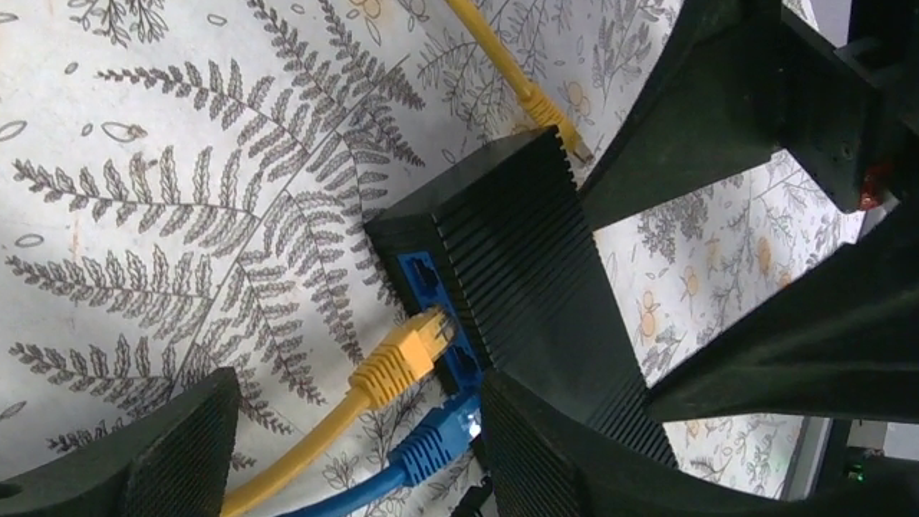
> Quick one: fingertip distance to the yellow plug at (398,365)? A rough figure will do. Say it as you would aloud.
Two centimetres
